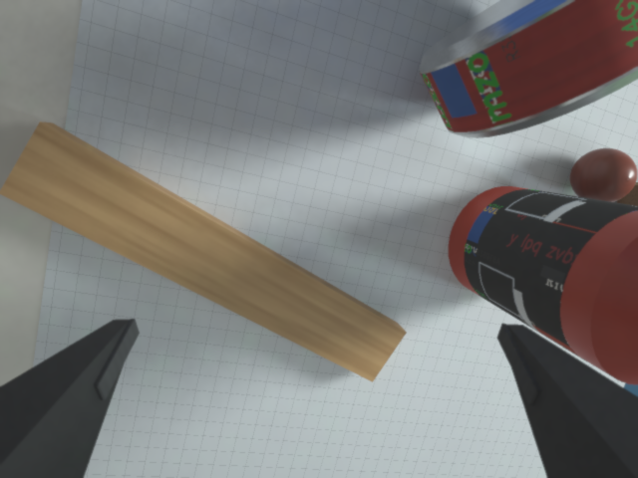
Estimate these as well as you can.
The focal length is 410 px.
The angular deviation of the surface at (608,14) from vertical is 76 deg.
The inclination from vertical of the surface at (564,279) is 2 deg.
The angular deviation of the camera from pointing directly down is 19 deg.
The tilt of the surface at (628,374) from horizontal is 56 deg.
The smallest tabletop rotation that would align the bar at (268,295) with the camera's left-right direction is 34 deg.
